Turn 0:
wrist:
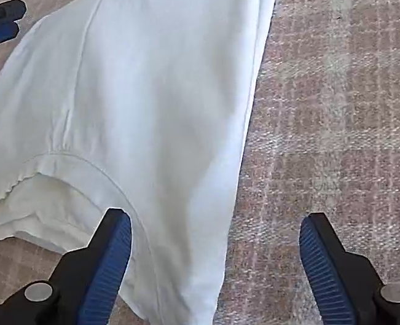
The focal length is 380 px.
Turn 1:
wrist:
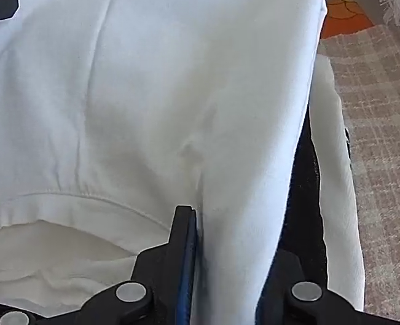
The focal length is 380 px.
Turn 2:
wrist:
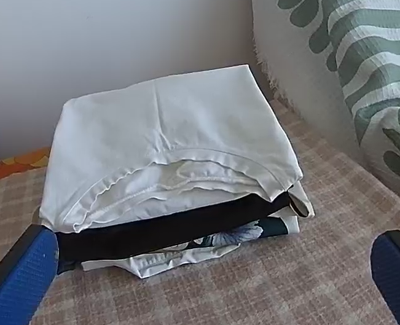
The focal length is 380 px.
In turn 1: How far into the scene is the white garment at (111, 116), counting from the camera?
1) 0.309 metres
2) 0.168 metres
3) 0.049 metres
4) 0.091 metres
2)
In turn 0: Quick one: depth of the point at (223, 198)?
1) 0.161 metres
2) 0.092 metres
1)
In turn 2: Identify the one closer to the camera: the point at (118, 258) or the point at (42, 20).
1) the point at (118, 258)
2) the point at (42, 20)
1)
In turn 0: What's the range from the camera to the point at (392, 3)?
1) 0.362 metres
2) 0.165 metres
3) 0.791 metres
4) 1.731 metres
2)
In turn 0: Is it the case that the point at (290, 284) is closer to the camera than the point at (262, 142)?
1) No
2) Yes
2)
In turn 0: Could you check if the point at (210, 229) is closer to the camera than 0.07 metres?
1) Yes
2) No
2)
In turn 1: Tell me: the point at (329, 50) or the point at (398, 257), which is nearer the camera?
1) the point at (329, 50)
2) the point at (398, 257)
2)
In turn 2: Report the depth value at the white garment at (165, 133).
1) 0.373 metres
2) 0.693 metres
1)
